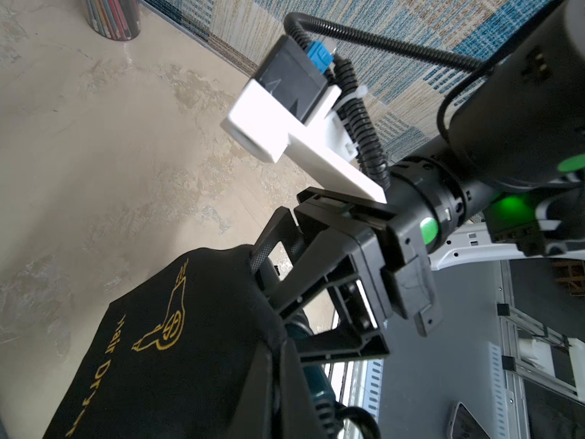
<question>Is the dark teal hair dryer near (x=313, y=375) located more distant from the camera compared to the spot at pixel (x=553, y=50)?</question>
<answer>Yes</answer>
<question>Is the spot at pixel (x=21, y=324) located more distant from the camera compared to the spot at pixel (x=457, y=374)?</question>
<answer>No</answer>
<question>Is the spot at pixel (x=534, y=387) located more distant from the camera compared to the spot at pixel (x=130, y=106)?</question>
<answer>Yes</answer>
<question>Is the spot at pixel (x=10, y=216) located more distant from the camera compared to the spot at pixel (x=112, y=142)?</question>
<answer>No</answer>
